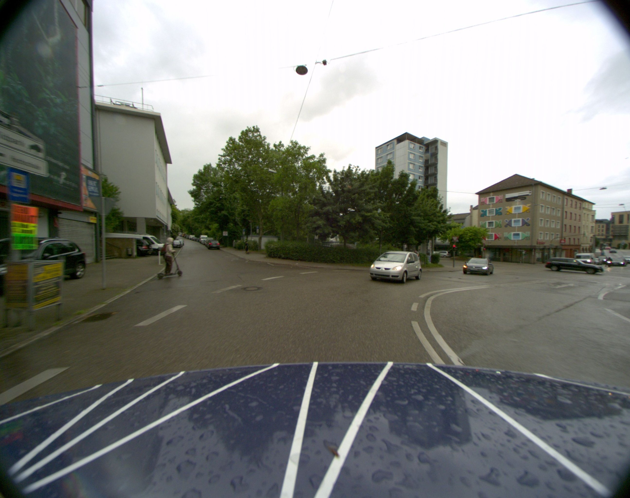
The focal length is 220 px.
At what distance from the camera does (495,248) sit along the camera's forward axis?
49.9 m

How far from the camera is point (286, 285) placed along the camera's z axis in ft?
31.1

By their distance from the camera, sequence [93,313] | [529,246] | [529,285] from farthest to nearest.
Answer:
[529,246] → [529,285] → [93,313]

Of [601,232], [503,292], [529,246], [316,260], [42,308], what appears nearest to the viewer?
[42,308]

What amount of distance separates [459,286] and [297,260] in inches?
496

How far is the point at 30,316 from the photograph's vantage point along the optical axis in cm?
416

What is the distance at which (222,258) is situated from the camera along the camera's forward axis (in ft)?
72.4

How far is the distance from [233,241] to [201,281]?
1499 inches

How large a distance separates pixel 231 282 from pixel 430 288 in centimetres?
893

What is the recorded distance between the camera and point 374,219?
1826 cm

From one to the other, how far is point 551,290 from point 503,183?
5041 centimetres

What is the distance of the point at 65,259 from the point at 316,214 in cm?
1489

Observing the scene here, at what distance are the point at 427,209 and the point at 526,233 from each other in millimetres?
37648

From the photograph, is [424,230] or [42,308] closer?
[42,308]

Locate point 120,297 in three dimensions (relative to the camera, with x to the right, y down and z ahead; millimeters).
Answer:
(-6495, 1515, 7361)

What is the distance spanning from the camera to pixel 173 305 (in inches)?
255

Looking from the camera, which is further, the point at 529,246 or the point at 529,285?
the point at 529,246

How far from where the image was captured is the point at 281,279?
1094cm

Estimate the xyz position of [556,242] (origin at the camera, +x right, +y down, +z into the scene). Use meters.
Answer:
(54.12, -2.07, 49.75)

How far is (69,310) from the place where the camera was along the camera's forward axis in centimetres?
583

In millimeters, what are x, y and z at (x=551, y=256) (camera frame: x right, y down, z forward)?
(44713, 888, 42074)

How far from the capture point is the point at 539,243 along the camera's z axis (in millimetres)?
44409

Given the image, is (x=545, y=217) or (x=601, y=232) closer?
(x=545, y=217)
